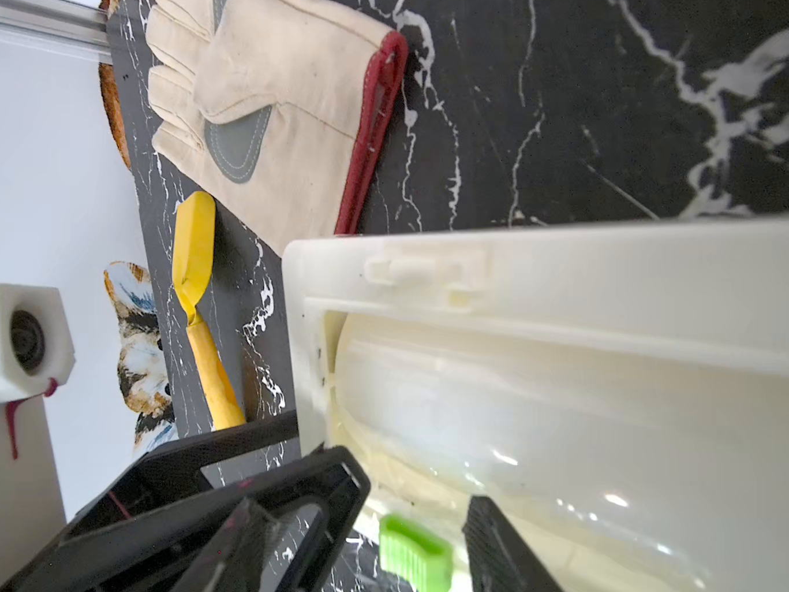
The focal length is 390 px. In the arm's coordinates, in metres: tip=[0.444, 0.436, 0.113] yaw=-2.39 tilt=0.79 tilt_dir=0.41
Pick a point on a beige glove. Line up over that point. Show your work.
Beige glove: pixel (273, 95)
Where the gripper would land: (522, 392)
Gap right in the image ~ -0.150 m
Gap up in the image ~ 0.127 m
Image right, in the arm's axes = (cos(yaw), sin(yaw)) = (cos(-2.39), sin(-2.39)) = (-0.731, -0.683)
Image up, in the arm's axes = (-sin(yaw), cos(yaw)) = (0.683, -0.731)
Move = gap right * image right + gap up * image up = -0.150 * (-0.731, -0.683) + 0.127 * (0.683, -0.731) = (0.196, 0.010) m
New position = tip + move = (0.444, 0.436) + (0.196, 0.010) = (0.640, 0.446) m
Length of the move = sqrt(0.196**2 + 0.010**2) = 0.196 m
Lined up before the move (within 0.02 m)? 0.196 >= 0.02, so no
